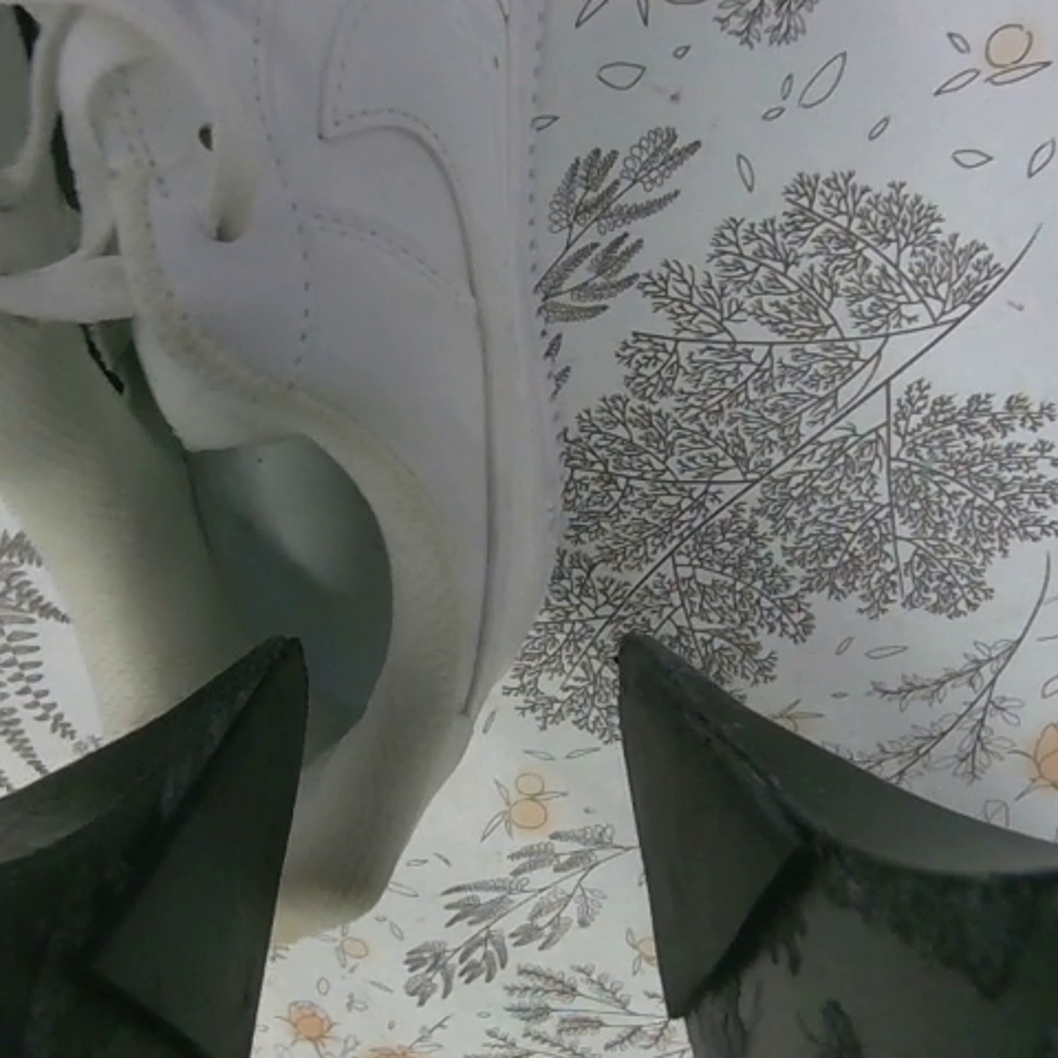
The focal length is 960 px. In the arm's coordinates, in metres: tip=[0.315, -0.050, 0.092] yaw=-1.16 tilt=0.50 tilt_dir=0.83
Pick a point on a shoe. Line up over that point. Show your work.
Shoe: at (296, 131)
Spot straight below the gripper: (460, 656)
Gap right in the image ≈ -0.016 m
Gap up in the image ≈ 0.076 m
Image right, in the arm's axes = (cos(yaw), sin(yaw)) = (cos(-1.16), sin(-1.16)) = (0.399, -0.917)
Image up, in the arm's axes = (-sin(yaw), cos(yaw)) = (0.917, 0.399)
Move = gap right × image right + gap up × image up = -0.016 × (0.399, -0.917) + 0.076 × (0.917, 0.399) = (0.063, 0.045) m
Target = tip + move = (0.315, -0.050) + (0.063, 0.045) = (0.378, -0.005) m
Distance to move = √(0.063² + 0.045²) = 0.077 m
Lined up before moving (within 0.02 m)? 0.077 ≥ 0.02, so no
